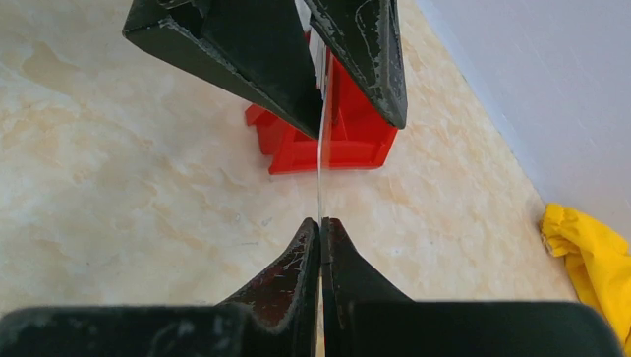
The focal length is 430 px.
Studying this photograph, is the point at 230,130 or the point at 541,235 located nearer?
the point at 230,130

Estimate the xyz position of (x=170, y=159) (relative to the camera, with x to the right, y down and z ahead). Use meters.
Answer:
(-0.108, -0.014, 0.322)

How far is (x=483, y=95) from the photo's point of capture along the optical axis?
1.979 feet

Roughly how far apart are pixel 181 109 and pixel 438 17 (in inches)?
16.62

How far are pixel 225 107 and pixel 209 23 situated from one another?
0.242 metres

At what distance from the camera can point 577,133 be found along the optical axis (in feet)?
1.845

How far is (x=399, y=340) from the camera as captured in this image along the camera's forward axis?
0.032 meters

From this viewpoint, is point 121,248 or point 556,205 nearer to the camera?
point 121,248

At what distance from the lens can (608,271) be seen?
0.523m

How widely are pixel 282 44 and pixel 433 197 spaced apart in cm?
36.2

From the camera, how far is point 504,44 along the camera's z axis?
22.23 inches

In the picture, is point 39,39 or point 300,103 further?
point 39,39

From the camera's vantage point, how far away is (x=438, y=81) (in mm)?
553

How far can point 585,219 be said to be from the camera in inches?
20.75

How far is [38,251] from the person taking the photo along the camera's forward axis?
26.1 cm

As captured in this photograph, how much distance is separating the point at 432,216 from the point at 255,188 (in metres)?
0.214

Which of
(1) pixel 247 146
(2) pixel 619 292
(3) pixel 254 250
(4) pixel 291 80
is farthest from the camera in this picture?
(2) pixel 619 292

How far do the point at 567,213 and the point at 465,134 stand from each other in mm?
169

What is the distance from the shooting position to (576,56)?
51.3cm

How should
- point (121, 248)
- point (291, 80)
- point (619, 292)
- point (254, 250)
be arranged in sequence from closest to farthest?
point (291, 80)
point (121, 248)
point (254, 250)
point (619, 292)

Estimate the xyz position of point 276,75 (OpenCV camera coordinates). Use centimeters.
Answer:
(-1.3, -3.6, 14.8)

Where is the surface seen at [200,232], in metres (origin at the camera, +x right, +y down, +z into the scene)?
(-0.084, 0.040, 0.318)

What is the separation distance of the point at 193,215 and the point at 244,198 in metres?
0.045
